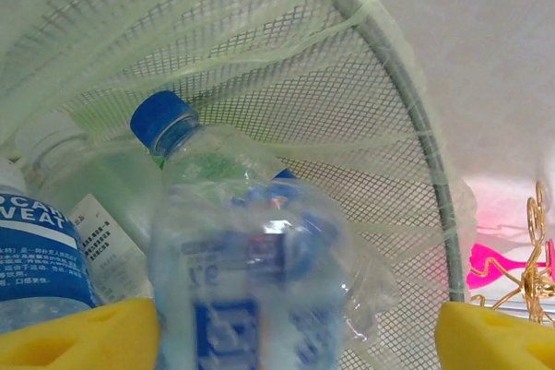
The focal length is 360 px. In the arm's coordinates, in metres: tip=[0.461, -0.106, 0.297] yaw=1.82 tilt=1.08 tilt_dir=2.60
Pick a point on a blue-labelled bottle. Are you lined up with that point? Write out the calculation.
Blue-labelled bottle: at (245, 355)
Going straight down, the gripper lands at: (281, 316)
Gap right in the picture ≈ -0.005 m
Gap up in the picture ≈ -0.011 m
Picture right, in the arm's axes = (cos(yaw), sin(yaw)) = (cos(1.82), sin(1.82)) = (-0.247, 0.969)
Picture up, in the arm's axes = (-sin(yaw), cos(yaw)) = (-0.969, -0.247)
Move = gap right · picture right + gap up · picture up = -0.005 · (-0.247, 0.969) + (-0.011) · (-0.969, -0.247) = (0.012, -0.002) m
New position = tip + move = (0.461, -0.106) + (0.012, -0.002) = (0.473, -0.108) m
Distance to move = √(0.012² + (-0.002)²) = 0.012 m
Lined up (within 0.02 m)? 0.012 < 0.02, so yes
